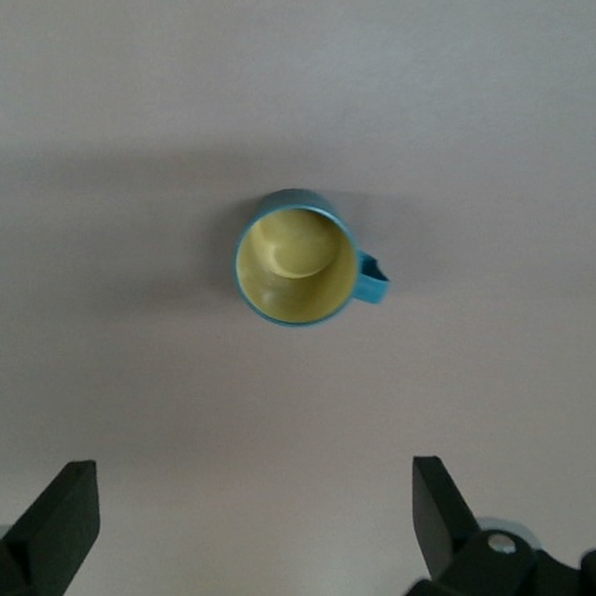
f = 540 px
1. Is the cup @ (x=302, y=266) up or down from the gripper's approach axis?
The gripper should go up.
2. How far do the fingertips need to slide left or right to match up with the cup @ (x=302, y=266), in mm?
22 mm to the right or so.
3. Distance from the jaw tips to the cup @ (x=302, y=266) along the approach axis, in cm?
28.0 cm more.
